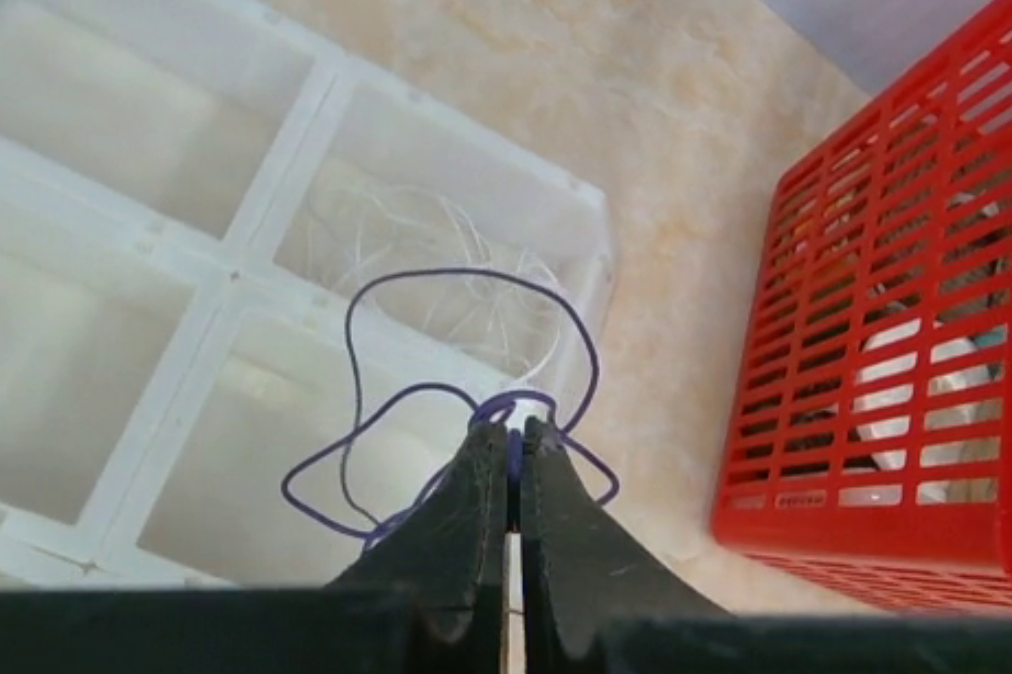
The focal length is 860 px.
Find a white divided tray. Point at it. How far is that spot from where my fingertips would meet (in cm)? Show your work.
Where the fingertips would meet: pixel (517, 443), depth ~ 14.9 cm
White divided tray: pixel (102, 198), depth ~ 33.3 cm
Ahead = object depth - fingertip depth = 33.3 - 14.9 = 18.4 cm
Right of the fingertips ~ -16.1 cm
Down from the fingertips ~ -7.2 cm
Distance = sqrt(ahead**2 + right**2 + down**2) = sqrt(18.4**2 + (-16.1)**2 + (-7.2)**2) = 25.5 cm
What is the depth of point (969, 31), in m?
0.42
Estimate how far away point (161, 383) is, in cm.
32.5
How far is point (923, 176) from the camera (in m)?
0.42
